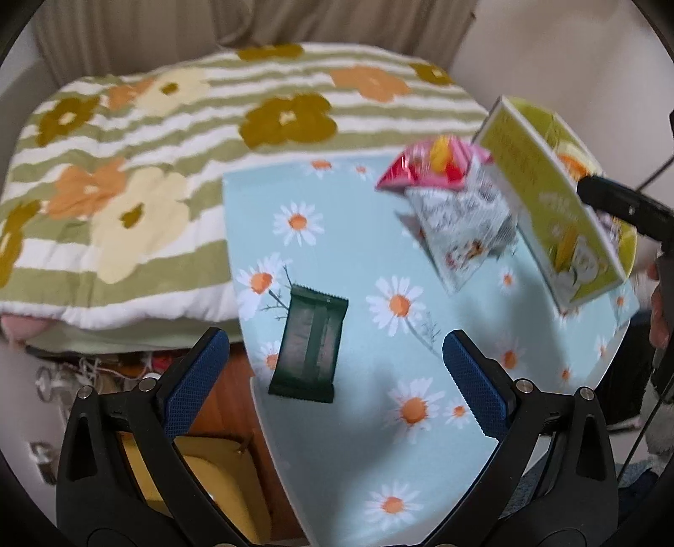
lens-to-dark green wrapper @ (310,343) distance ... 20.9 centimeters
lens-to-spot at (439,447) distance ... 18.2 centimeters
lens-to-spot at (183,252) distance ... 39.5 centimeters
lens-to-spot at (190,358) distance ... 7.9 centimeters
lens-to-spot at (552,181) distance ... 23.5 centimeters
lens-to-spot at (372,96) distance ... 73.0 centimeters
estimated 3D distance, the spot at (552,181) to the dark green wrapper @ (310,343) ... 34.2 centimeters
